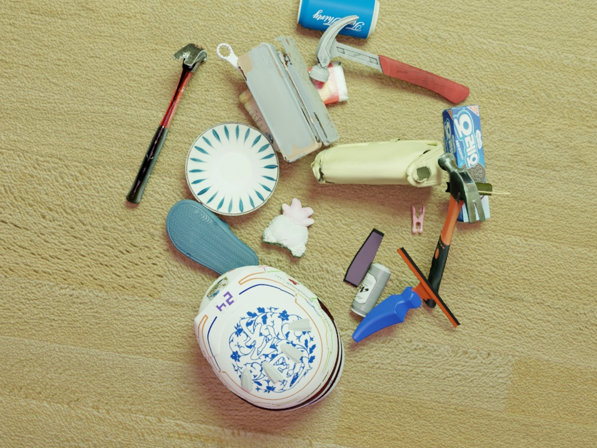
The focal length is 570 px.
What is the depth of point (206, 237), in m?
1.107
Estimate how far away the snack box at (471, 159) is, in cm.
113.3
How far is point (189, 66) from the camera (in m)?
1.072
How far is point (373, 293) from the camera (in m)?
1.139
